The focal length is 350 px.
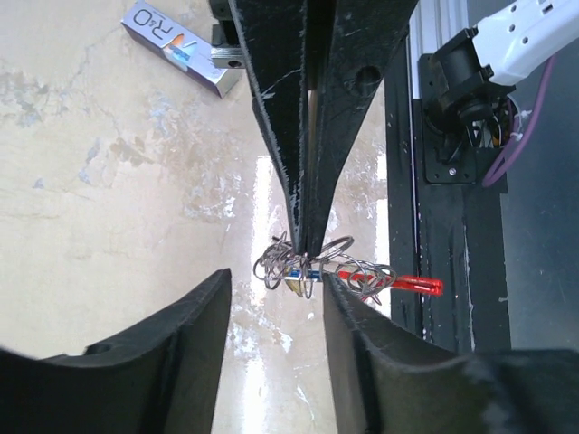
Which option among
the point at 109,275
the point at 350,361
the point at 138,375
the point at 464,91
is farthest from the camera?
the point at 109,275

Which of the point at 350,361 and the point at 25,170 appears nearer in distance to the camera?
the point at 350,361

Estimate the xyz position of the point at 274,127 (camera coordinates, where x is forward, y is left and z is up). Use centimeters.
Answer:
(11.9, 0.7, 3.1)

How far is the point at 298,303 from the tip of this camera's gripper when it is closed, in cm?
34.7

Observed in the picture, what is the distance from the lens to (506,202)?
1.594 feet

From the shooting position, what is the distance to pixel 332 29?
9.6cm

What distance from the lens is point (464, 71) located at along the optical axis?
37.7 cm

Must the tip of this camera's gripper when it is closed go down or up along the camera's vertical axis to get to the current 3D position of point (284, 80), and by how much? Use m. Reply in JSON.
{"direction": "up", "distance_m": 0.067}

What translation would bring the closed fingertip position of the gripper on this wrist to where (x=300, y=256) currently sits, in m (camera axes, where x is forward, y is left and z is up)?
(0.010, -0.011, 0.008)

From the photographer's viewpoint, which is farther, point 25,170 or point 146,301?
point 25,170

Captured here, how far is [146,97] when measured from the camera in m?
0.548

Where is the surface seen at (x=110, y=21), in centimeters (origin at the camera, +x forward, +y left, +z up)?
(57.5, 30.4, 32.8)

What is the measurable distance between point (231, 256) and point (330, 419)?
25.2cm

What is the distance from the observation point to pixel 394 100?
0.530 metres

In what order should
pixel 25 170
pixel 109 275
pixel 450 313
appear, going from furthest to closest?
pixel 25 170, pixel 109 275, pixel 450 313

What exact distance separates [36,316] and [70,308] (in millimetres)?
50

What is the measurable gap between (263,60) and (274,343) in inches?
16.90

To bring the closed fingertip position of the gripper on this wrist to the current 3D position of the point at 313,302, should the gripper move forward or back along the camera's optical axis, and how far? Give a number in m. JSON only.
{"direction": "forward", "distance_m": 0.334}

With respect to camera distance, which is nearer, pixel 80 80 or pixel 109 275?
pixel 109 275

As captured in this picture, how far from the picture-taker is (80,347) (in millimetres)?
487

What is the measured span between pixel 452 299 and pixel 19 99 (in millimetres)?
723

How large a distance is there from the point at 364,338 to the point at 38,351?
1.888ft

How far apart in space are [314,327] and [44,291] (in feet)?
1.280

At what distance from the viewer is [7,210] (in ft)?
1.729

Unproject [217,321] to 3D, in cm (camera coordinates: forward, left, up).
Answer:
(12.3, 2.7, -3.5)

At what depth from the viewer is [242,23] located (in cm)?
9.5

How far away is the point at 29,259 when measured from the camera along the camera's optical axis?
512 mm
